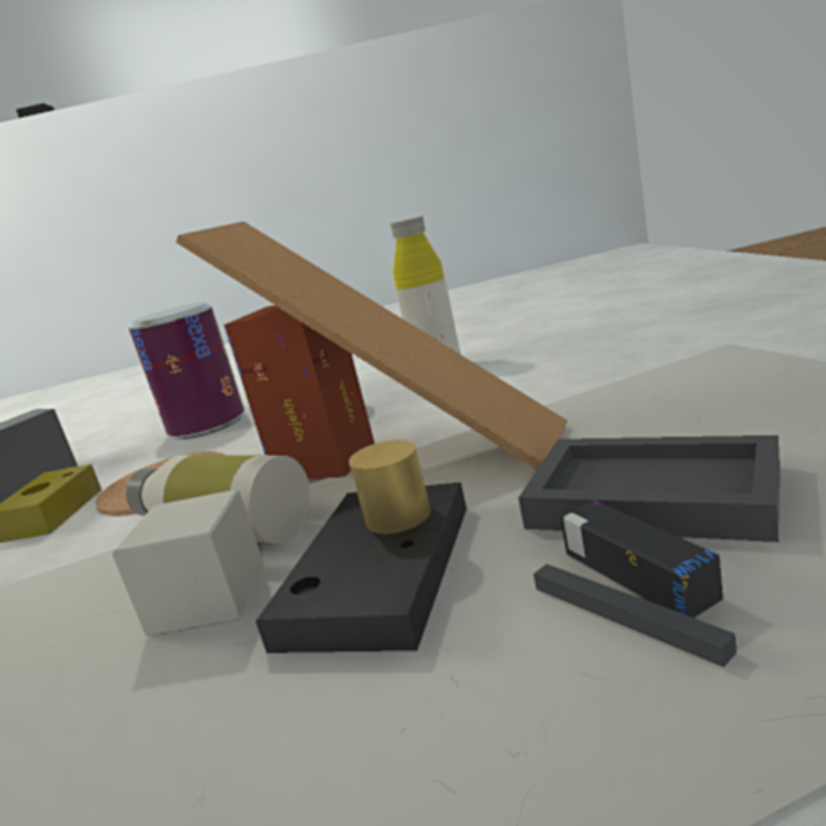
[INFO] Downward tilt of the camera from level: 18°
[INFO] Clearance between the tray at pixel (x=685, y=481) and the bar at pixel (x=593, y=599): 0.04 meters
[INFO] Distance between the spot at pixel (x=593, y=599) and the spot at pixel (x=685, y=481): 0.09 meters
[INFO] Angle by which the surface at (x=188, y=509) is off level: 0°
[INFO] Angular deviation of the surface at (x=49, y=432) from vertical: 0°
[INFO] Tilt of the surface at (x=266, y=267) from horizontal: 40°
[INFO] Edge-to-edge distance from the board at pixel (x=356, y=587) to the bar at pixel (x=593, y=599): 0.04 meters
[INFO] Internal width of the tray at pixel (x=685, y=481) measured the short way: 0.05 meters
